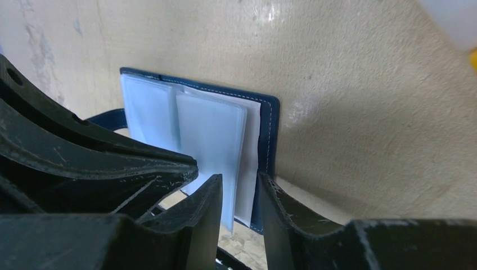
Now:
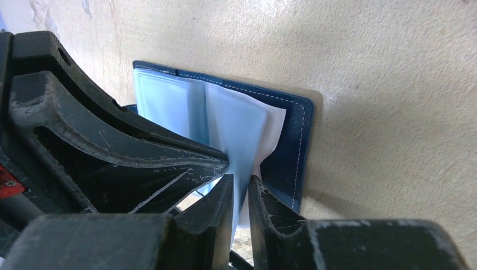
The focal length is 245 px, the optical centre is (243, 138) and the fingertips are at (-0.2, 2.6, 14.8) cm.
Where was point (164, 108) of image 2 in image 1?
[149, 111]
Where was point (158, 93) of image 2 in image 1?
[144, 96]
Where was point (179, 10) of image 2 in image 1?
[158, 23]
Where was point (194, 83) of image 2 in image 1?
[174, 87]
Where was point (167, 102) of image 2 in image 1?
[151, 105]
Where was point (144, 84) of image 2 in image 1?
[130, 89]
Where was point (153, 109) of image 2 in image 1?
[139, 112]
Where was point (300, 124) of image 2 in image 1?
[268, 119]
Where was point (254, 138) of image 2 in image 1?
[232, 137]
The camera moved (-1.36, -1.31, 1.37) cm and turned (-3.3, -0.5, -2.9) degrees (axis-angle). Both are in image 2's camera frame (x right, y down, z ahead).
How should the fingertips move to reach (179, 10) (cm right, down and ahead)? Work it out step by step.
Match in image 1: (158, 23)
Lens distortion: small
With the camera's turn undone = (158, 23) rotated by (3.3, 0.5, 2.9) degrees = (164, 1)
Parallax in x = 164 - 179 = -15 px
Pixels from centre = 164 - 243 = -79 px
Depth = (focal length × move right - pixels from centre × move ahead) / parallax = (245 × (-1.36) - (-79) × 1.37) / (-15) = (-333.2 - (-108.23)) / (-15) = -224.97 / (-15) = 15.0 cm
Right of the camera = (x - centre x) × depth / focal length = (179 - 243) × 15.0 / 245 = -3.9 cm
Down from the camera = (y - centre y) × depth / focal length = (10 - 138) × 15.0 / 245 = -7.8 cm
Offset = (right, down, depth) - fingertips = (-3.9, -7.8, 15.0) - (-0.2, 2.6, 14.8) = (-3.7, -10.4, 0.2) cm
Between the fingers? no
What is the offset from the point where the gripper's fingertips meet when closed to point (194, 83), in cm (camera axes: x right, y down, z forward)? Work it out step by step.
Match in image 1: (174, 87)
Lens distortion: small
With the camera's turn undone = (174, 87) rotated by (3.3, 0.5, 2.9) degrees = (178, 69)
Parallax in x = 178 - 194 = -16 px
Pixels from centre = 178 - 243 = -65 px
Depth = (focal length × move right - pixels from centre × move ahead) / parallax = (245 × (-1.36) - (-65) × 1.37) / (-16) = (-333.2 - (-89.05)) / (-16) = -244.15 / (-16) = 15.3 cm
Right of the camera = (x - centre x) × depth / focal length = (194 - 243) × 15.3 / 245 = -3.1 cm
Down from the camera = (y - centre y) × depth / focal length = (83 - 138) × 15.3 / 245 = -3.4 cm
Offset = (right, down, depth) - fingertips = (-3.1, -3.4, 15.3) - (-0.2, 2.6, 14.8) = (-2.9, -6.0, 0.5) cm
Between the fingers? no
